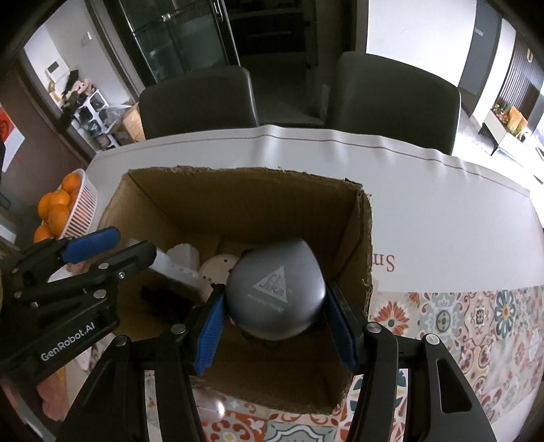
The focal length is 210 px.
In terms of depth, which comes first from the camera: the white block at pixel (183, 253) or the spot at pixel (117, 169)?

The white block at pixel (183, 253).

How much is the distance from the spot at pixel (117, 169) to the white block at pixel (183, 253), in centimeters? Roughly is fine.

Approx. 41 centimeters.

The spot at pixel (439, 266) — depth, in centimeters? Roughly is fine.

Approx. 24 centimeters.

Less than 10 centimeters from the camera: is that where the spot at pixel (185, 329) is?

Yes.

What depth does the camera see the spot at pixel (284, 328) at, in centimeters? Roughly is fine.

Approx. 9 centimeters.

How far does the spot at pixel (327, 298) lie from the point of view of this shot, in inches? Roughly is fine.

Approx. 4 inches.

